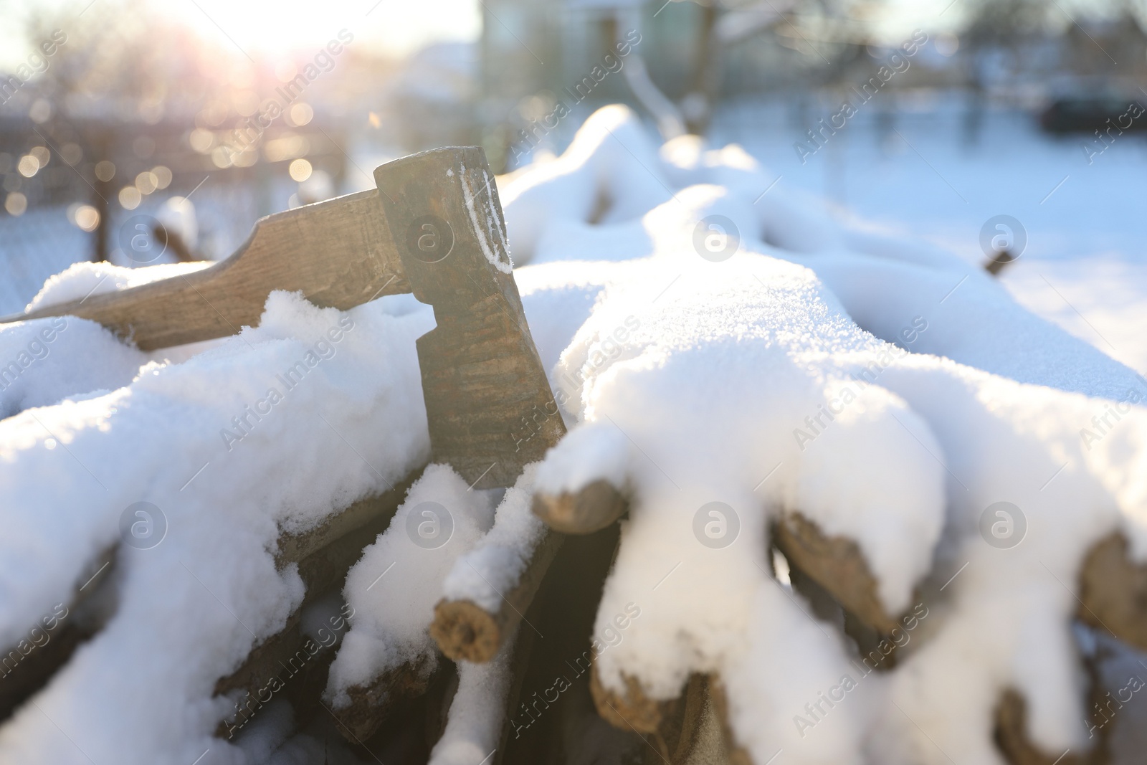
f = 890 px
Operator: Give the depth of the point at [1003, 623] relative to the camera.
a. 1.04m b. 0.33m c. 0.59m d. 0.19m
Robot: b.
Operator: Depth-wise, the point at [924, 647] or the snow covered firewood at pixel [403, 598]: which comes first?
a. the point at [924, 647] b. the snow covered firewood at pixel [403, 598]
Robot: a.
Operator: How far apart are the point at [924, 647] and the log at pixel [318, 581] in real space, point to point?
a. 0.14m b. 0.30m c. 0.64m
Robot: b.
Operator: how about the point at [681, 483], is it farther than 0.25m from the camera
a. Yes b. No
Robot: a.
Operator: Compute the norm of the vector from the point at [681, 483] to the snow covered firewood at pixel [403, 598].
a. 0.18m b. 0.09m
Robot: a.
Operator: Please tell me the depth of the log at pixel [318, 581] as seen from the camera.
a. 0.26m b. 0.15m c. 0.47m d. 0.84m
Robot: c.
